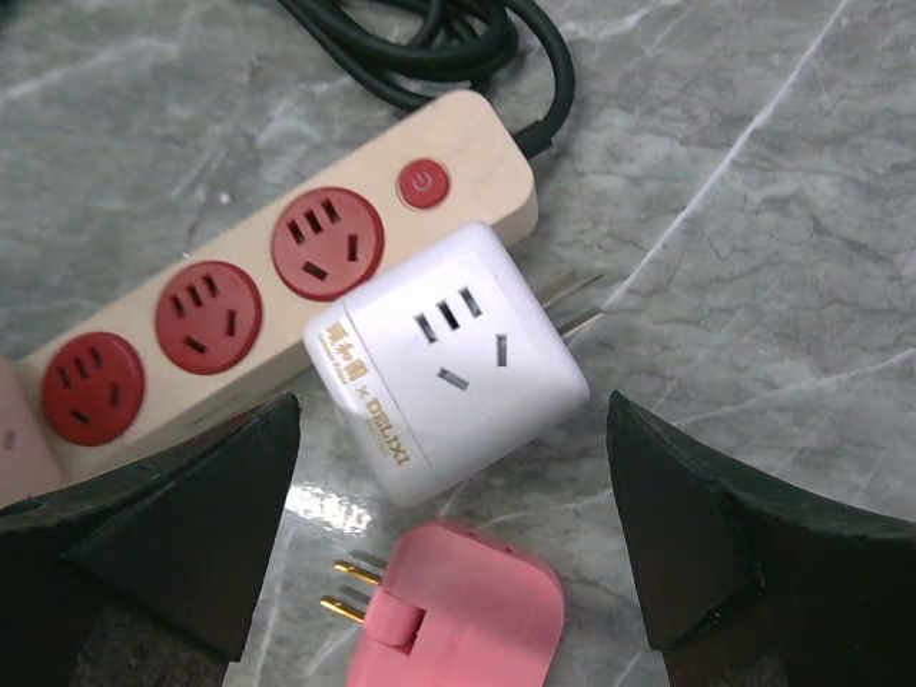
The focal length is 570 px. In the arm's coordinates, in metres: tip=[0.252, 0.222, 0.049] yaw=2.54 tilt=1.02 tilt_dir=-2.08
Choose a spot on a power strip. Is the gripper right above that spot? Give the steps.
Power strip: pixel (202, 342)
Where the gripper would land: (448, 410)
Offset right in the image ≈ -0.082 m
Offset up in the image ≈ 0.022 m
Image right, in the arm's axes = (cos(yaw), sin(yaw)) = (cos(2.54), sin(2.54)) = (-0.824, 0.566)
Image up, in the arm's axes = (-sin(yaw), cos(yaw)) = (-0.566, -0.824)
Move = offset right × image right + offset up × image up = -0.082 × (-0.824, 0.566) + 0.022 × (-0.566, -0.824) = (0.055, -0.065) m
New position = tip + move = (0.252, 0.222) + (0.055, -0.065) = (0.307, 0.157) m
Distance to move = √(0.055² + (-0.065)²) = 0.085 m
Lined up (within 0.02 m)? 0.085 ≥ 0.02, so no
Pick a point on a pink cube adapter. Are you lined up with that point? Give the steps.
Pink cube adapter: pixel (465, 607)
Where the gripper would land: (448, 410)
Offset right in the image ≈ 0.000 m
Offset up in the image ≈ -0.058 m
Image right, in the arm's axes = (cos(yaw), sin(yaw)) = (cos(2.54), sin(2.54)) = (-0.824, 0.566)
Image up, in the arm's axes = (-sin(yaw), cos(yaw)) = (-0.566, -0.824)
Move = offset right × image right + offset up × image up = 0.000 × (-0.824, 0.566) + (-0.058) × (-0.566, -0.824) = (0.033, 0.048) m
New position = tip + move = (0.252, 0.222) + (0.033, 0.048) = (0.285, 0.270) m
Distance to move = √(0.033² + 0.048²) = 0.058 m
Lined up (within 0.02 m)? 0.058 ≥ 0.02, so no
